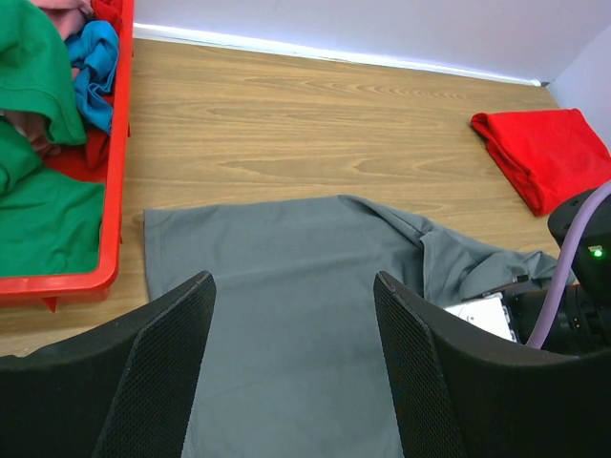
<question>I need to know which is nearer the camera, the spot at pixel (112, 172) or the spot at pixel (510, 332).</question>
<answer>The spot at pixel (510, 332)</answer>
<question>I need to know which is nearer the camera, the spot at pixel (154, 46) or the spot at pixel (292, 43).</question>
<answer>The spot at pixel (154, 46)</answer>
<question>I need to know which is nearer the camera, the spot at pixel (511, 170) or the spot at pixel (568, 29).</question>
<answer>The spot at pixel (511, 170)</answer>
<question>how far the spot at pixel (112, 172) from the spot at pixel (154, 46)</question>
<answer>0.308 meters</answer>
<question>Q: distance between the spot at pixel (568, 29) and the spot at pixel (209, 421)?</question>
<answer>0.929 meters</answer>
